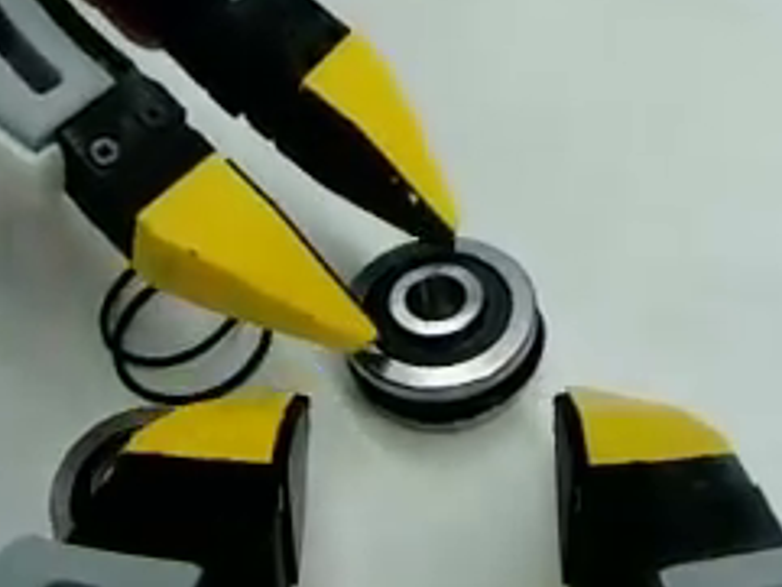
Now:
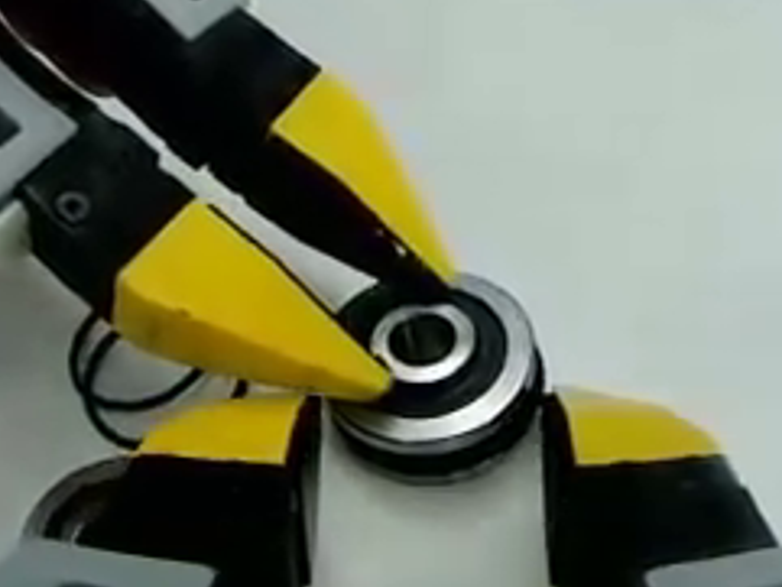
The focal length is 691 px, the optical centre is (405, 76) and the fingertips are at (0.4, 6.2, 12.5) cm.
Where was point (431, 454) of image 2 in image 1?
[437, 401]
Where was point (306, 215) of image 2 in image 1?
[330, 163]
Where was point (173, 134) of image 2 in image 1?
[213, 84]
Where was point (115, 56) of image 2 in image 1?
[162, 11]
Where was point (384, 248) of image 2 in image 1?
[398, 195]
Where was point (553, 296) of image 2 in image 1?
[557, 272]
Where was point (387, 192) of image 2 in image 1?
[406, 148]
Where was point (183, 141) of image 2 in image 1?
[222, 90]
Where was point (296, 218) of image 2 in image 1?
[322, 166]
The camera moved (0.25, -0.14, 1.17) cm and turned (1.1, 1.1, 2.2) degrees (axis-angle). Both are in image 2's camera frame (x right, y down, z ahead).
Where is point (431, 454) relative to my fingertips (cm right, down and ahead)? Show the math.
In image 1: (437, 401)
Lens distortion: too large to triangulate
Estimated depth ≈ 10.9 cm
Right of the camera ≈ 0.4 cm
Down from the camera ≈ 6.7 cm
From the fingertips = (right, down, depth) − fingertips = (0.4, 6.7, 10.9) − (0.4, 6.2, 12.5) = (0.0, 0.5, -1.6) cm
Between the fingers? yes
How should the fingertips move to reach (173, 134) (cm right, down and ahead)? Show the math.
In image 1: (213, 84)
Lens distortion: too large to triangulate
Estimated depth ≈ 14.0 cm
Right of the camera ≈ -4.9 cm
Down from the camera ≈ 1.2 cm
From the fingertips = (right, down, depth) − fingertips = (-4.9, 1.2, 14.0) − (0.4, 6.2, 12.5) = (-5.3, -5.0, 1.5) cm
Between the fingers? no
